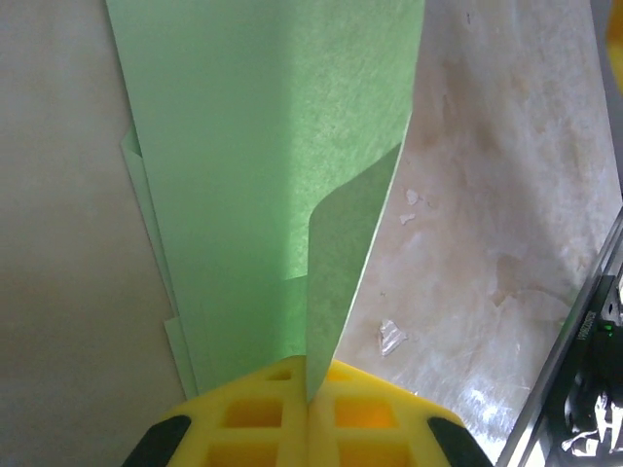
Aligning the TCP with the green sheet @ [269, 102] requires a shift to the left.
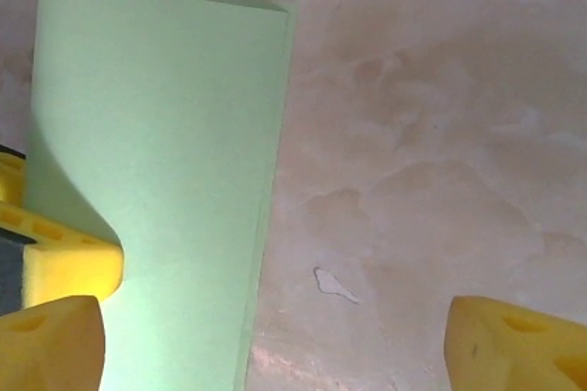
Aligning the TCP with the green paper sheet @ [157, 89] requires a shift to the left.
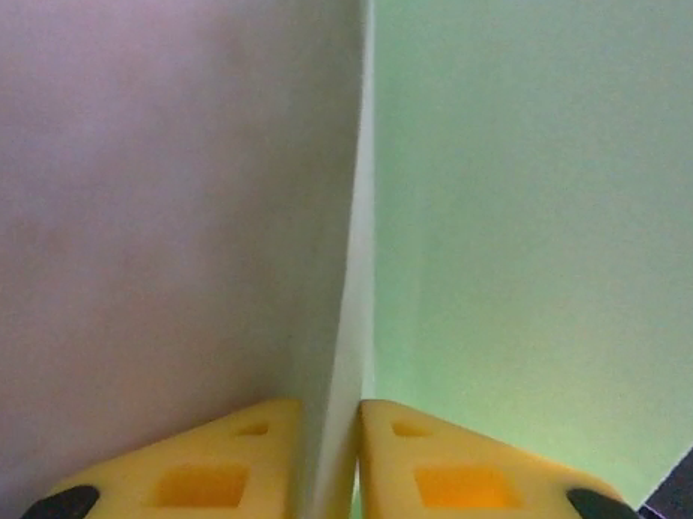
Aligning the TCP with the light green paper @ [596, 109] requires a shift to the right.
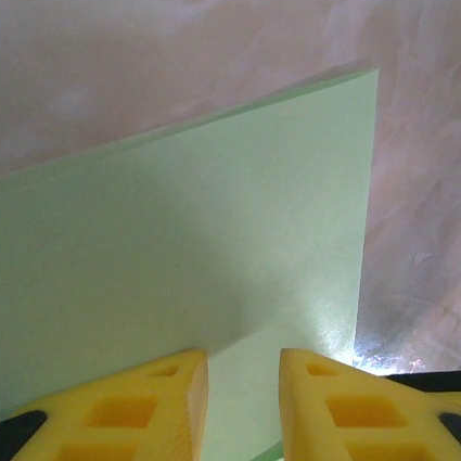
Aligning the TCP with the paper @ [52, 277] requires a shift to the left.
